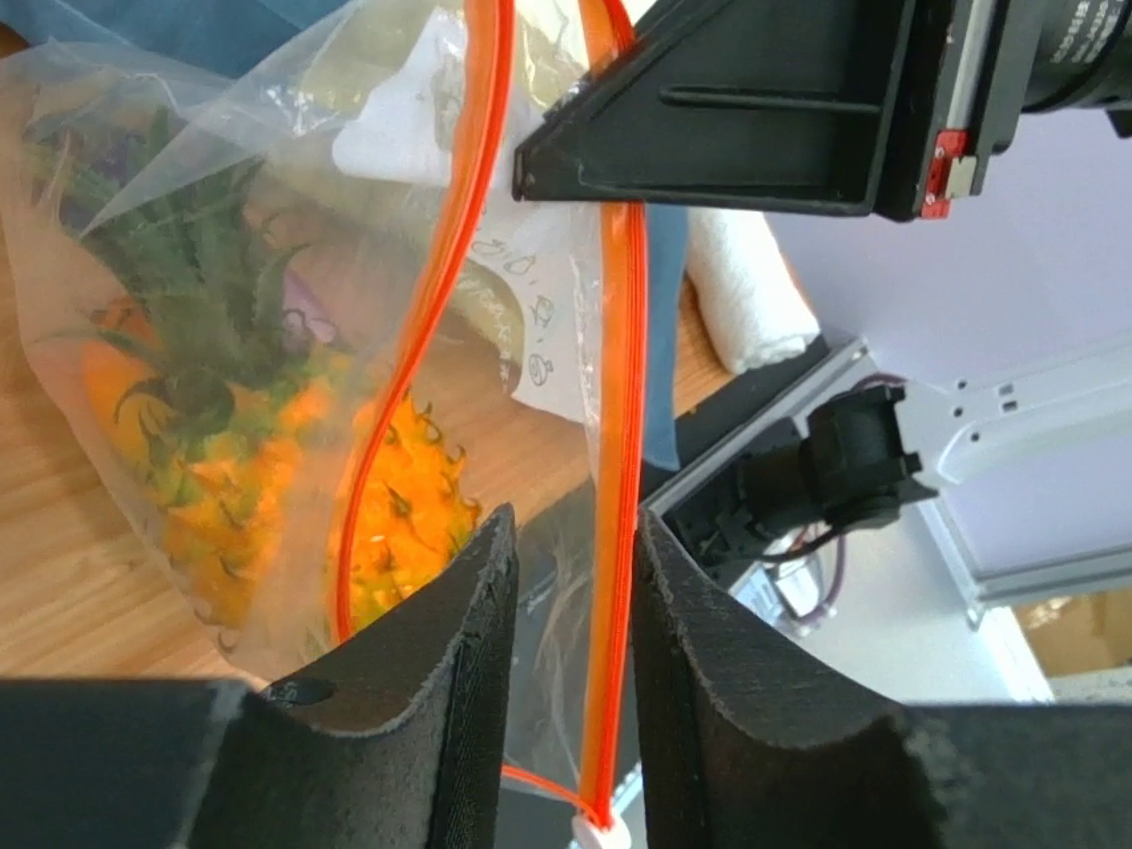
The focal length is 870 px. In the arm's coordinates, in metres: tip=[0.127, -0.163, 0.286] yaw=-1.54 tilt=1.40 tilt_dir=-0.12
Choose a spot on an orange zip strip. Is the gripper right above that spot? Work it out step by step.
Orange zip strip: at (628, 423)
Where the gripper would land: (109, 695)
Gap right in the image ≈ 0.032 m
Gap up in the image ≈ 0.035 m
Image right, in the arm's axes = (cos(yaw), sin(yaw)) = (cos(-1.54), sin(-1.54)) = (0.031, -1.000)
Image up, in the arm's axes = (-sin(yaw), cos(yaw)) = (1.000, 0.031)
Move = gap right × image right + gap up × image up = 0.032 × (0.031, -1.000) + 0.035 × (1.000, 0.031) = (0.036, -0.031) m
Target = tip + move = (0.127, -0.163) + (0.036, -0.031) = (0.163, -0.194) m
Distance to move = √(0.036² + (-0.031)²) = 0.048 m
Lined up (within 0.02 m)? 0.048 ≥ 0.02, so no
